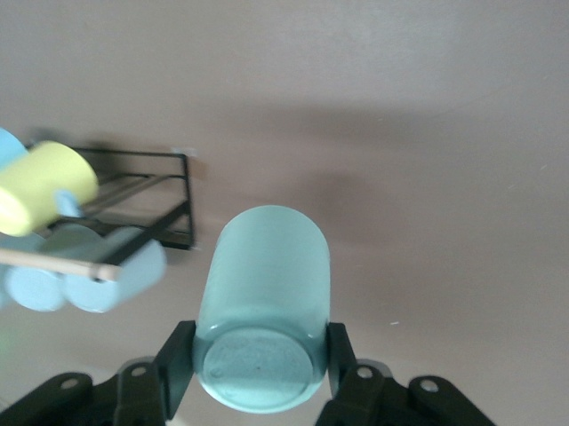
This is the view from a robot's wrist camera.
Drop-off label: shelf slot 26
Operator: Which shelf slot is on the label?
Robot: The label says shelf slot 26.
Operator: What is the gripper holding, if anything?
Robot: The gripper is holding a pale mint-green cup.
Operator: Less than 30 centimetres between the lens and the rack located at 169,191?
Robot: no
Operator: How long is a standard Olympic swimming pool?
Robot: A standard Olympic swimming pool is 50 metres long.
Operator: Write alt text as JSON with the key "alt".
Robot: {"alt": "A pale mint cup between black gripper fingers, with a black wire rack of blue and yellow cups to the left"}
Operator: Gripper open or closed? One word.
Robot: Closed
